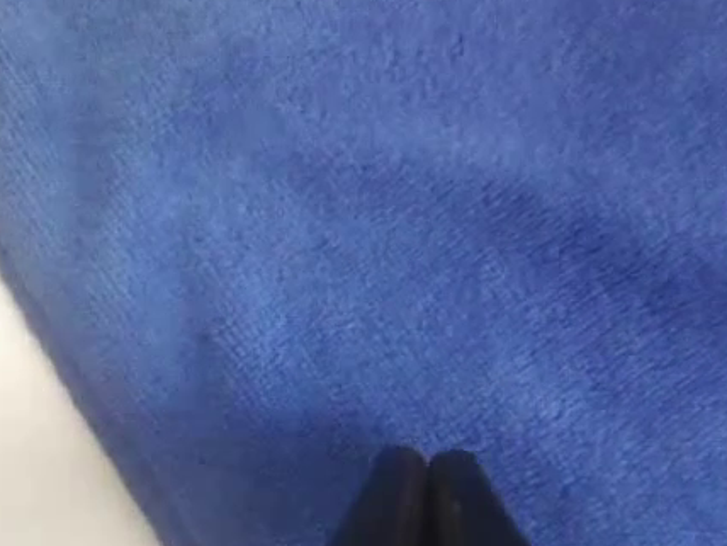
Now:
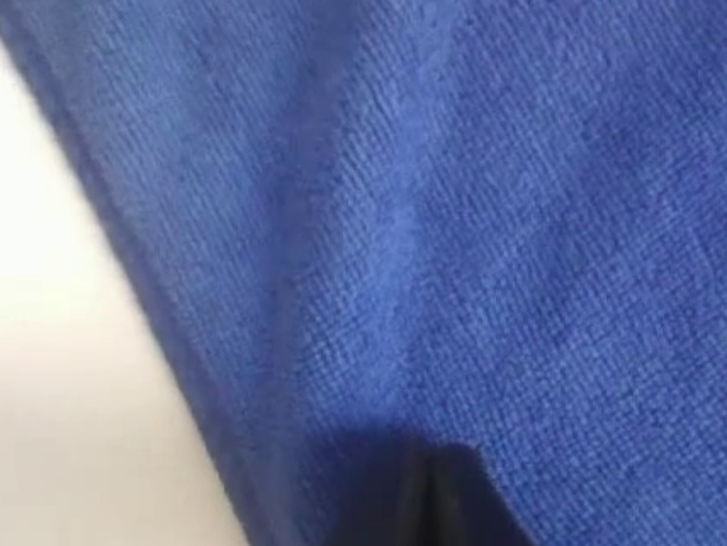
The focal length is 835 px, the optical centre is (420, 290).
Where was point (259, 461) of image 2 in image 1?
[197, 545]
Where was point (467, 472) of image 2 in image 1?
on the gripper
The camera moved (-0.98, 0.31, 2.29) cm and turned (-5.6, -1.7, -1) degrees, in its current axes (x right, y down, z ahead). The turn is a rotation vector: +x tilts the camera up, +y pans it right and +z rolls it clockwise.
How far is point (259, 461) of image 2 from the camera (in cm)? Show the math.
In image 1: (197, 545)
Lens distortion: small
Corrected for the turn = (197, 545) rotated by (5.6, 1.7, 1) degrees = (225, 453)
Parallax in x = 225 - 259 = -34 px
Pixels from centre = 225 - 420 = -195 px
Depth = (focal length * move right - pixels from centre * move ahead) / parallax = (835 * (-0.98) - (-195) * 2.29) / (-34) = (-818.3 - (-446.55)) / (-34) = -371.75 / (-34) = 10.9 cm
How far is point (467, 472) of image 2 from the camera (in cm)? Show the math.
In image 1: it moves with the camera, so can't triangulate
Estimated depth ~ 10.6 cm
